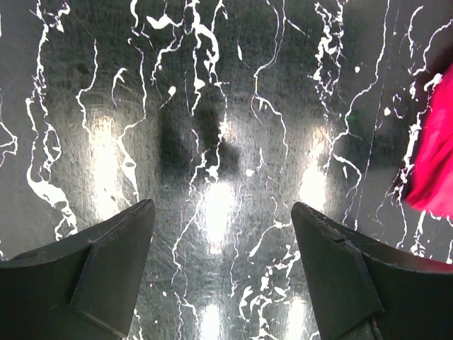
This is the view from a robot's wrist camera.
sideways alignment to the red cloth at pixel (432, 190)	right 19.5 cm
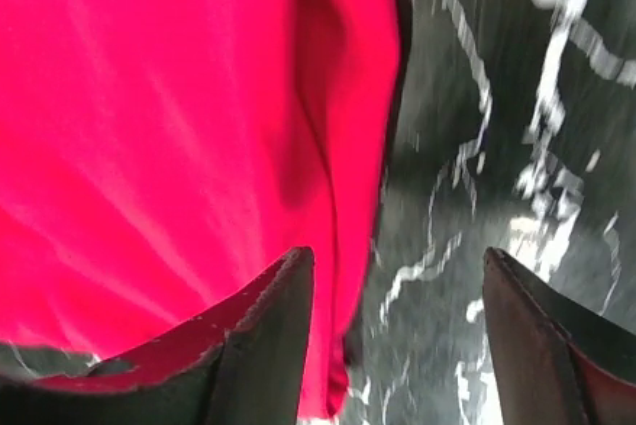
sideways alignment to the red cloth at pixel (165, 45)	left 6.4 cm
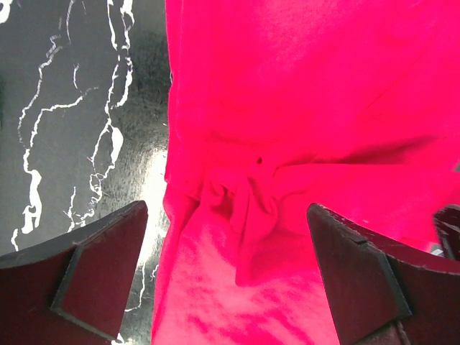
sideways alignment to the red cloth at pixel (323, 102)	right 6.5 cm
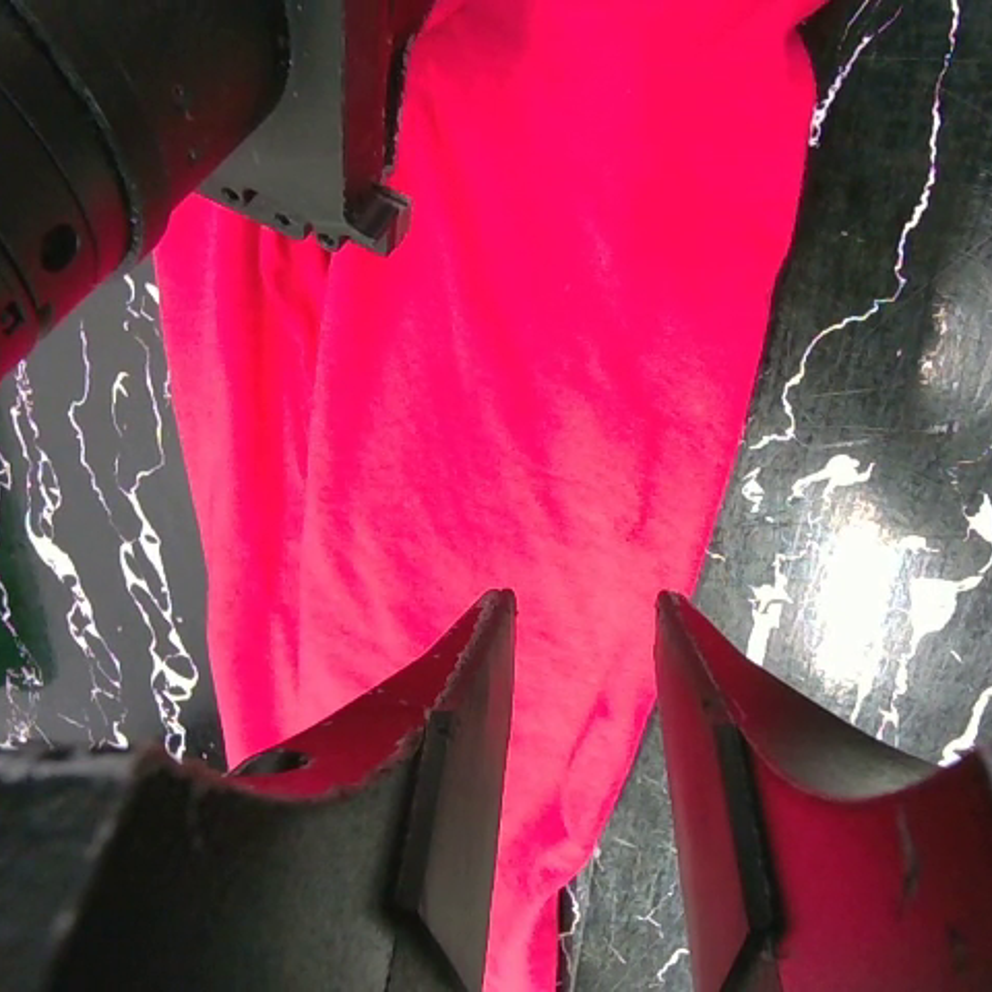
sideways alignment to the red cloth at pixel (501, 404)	left 2.5 cm
